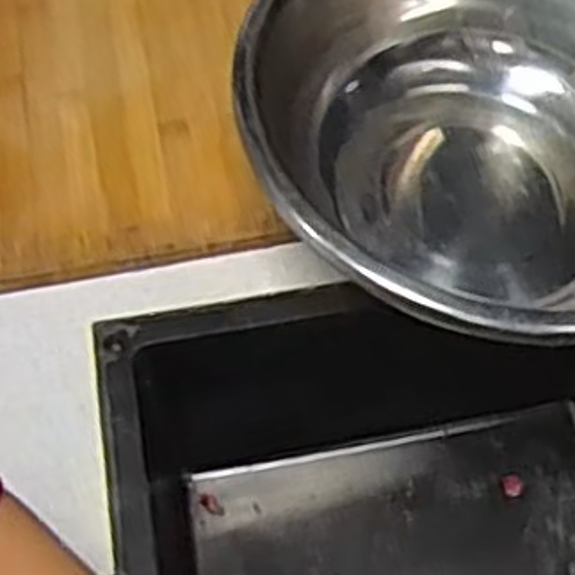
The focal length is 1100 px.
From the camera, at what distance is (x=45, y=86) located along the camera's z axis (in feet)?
2.721

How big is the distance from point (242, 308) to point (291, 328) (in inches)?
1.38

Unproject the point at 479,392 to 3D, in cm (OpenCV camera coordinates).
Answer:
(14.8, 8.1, 84.8)

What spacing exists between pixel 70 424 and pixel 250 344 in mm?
127

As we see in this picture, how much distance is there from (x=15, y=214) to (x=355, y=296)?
9.21 inches

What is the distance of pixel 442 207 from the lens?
75.6 cm

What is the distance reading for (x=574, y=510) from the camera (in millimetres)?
855

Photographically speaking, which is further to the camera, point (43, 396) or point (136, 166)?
point (136, 166)

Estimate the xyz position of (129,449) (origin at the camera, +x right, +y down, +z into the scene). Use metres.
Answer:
(-0.098, 0.100, 0.700)

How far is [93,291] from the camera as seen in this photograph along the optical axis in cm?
74.6

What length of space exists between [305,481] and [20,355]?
0.260 metres

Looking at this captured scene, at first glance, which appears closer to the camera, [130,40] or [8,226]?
[8,226]

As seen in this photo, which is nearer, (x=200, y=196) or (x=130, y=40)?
(x=200, y=196)

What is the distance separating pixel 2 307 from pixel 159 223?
116mm

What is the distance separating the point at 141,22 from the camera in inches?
33.59

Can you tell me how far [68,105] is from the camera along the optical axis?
815 mm

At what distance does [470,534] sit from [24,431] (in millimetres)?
352

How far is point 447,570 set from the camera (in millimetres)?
837

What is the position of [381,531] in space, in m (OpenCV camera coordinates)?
(0.073, 0.186, 0.855)

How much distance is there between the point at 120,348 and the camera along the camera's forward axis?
725mm

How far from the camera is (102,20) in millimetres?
853
